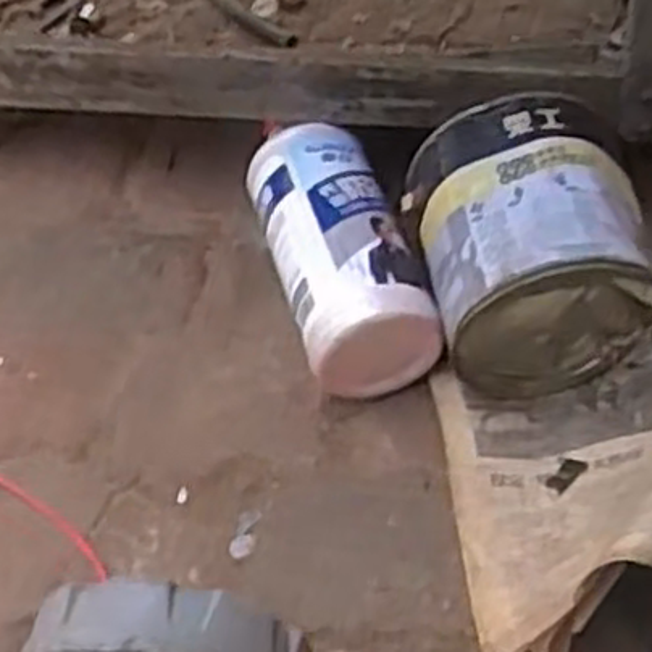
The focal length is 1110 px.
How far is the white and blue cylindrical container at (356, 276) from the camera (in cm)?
85.0
